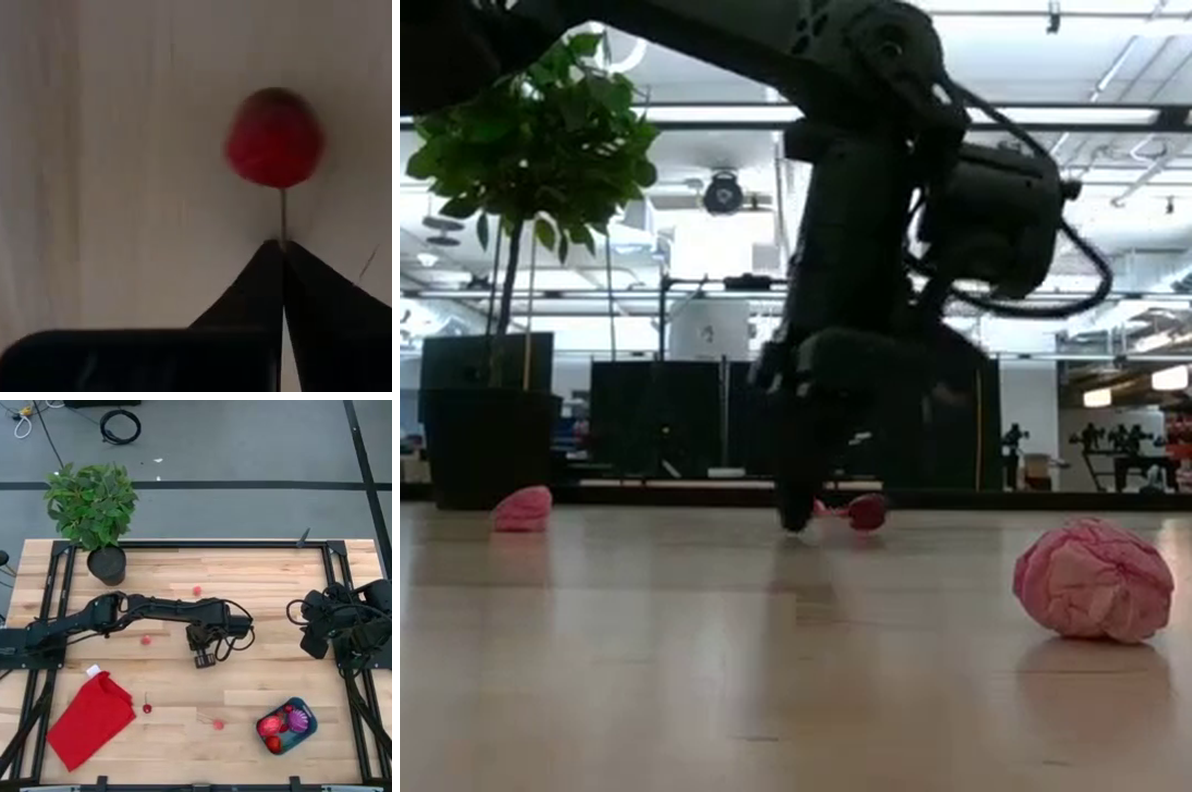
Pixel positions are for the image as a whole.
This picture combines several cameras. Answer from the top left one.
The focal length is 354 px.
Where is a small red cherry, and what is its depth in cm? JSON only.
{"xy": [273, 138], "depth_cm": 7.9}
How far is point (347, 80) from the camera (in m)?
0.083
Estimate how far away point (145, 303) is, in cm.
13.0
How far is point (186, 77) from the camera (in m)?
0.087
